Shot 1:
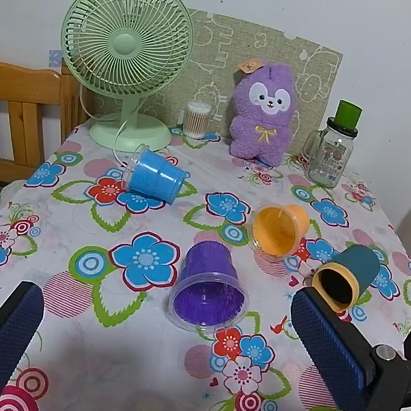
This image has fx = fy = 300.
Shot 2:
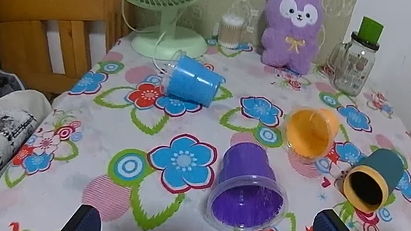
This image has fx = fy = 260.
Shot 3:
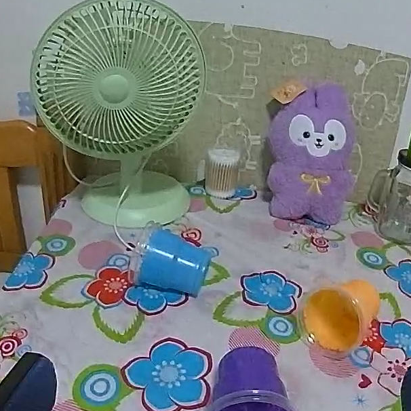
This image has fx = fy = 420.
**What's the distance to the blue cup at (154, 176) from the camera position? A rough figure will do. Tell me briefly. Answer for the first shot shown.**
The distance between the lens and the blue cup at (154, 176) is 17in.

